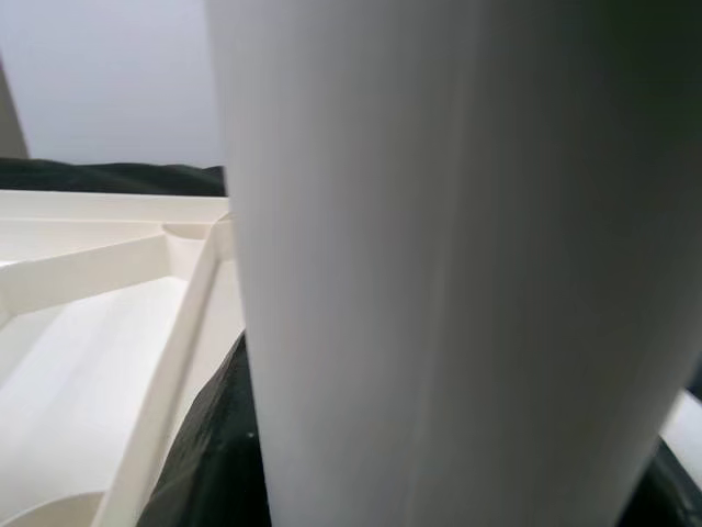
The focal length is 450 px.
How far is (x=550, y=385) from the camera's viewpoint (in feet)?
0.17

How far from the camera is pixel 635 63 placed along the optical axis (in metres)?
0.04

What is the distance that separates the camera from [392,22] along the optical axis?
0.04 m

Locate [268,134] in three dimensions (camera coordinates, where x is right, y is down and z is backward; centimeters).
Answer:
(-1.0, -1.4, -5.1)

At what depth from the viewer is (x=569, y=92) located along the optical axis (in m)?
0.04

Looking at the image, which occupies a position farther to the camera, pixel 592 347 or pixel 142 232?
pixel 142 232

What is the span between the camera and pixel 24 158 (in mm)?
462

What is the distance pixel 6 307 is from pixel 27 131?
30.3 cm

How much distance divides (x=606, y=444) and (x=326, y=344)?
40mm

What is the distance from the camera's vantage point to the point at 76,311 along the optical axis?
24.0 centimetres

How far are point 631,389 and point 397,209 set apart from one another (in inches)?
1.51

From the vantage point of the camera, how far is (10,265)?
0.24 m

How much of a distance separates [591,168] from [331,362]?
0.117 feet

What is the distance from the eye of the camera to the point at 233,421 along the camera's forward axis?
2.55 inches

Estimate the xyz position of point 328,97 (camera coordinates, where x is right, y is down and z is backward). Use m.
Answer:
(-0.002, -0.016, -0.044)

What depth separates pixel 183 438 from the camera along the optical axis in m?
0.06

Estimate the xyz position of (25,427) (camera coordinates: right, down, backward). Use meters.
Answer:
(-0.127, 0.068, -0.173)

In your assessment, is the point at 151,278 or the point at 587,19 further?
the point at 151,278

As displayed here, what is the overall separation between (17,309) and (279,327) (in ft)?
0.81

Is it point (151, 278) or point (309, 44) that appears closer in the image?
point (309, 44)
